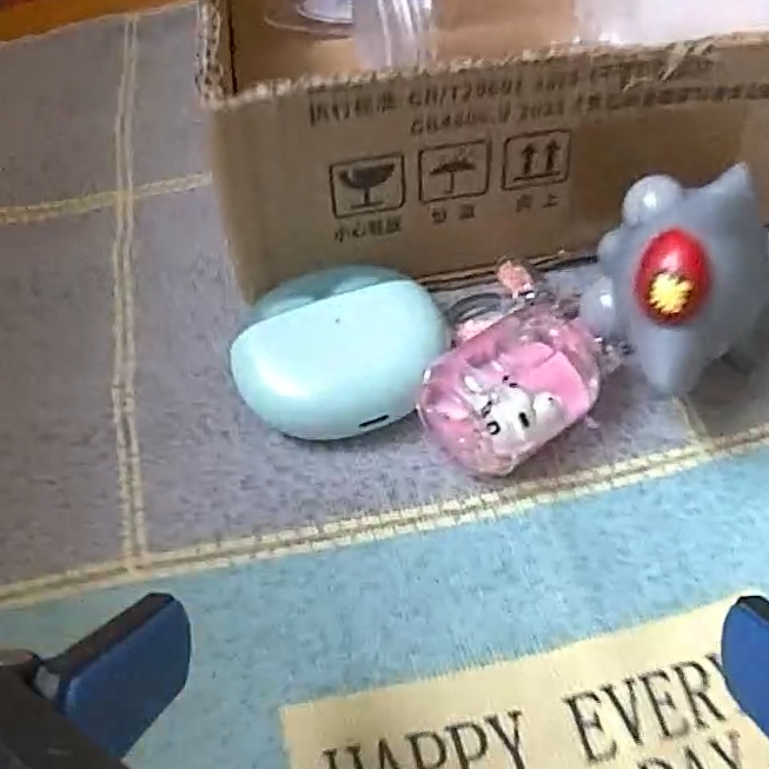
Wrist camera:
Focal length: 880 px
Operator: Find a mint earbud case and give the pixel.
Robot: (338, 350)
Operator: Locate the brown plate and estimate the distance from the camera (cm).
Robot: No brown plate visible.
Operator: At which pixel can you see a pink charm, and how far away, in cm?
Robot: (509, 399), 21.1 centimeters
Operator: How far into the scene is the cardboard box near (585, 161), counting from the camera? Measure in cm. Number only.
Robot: 23.9
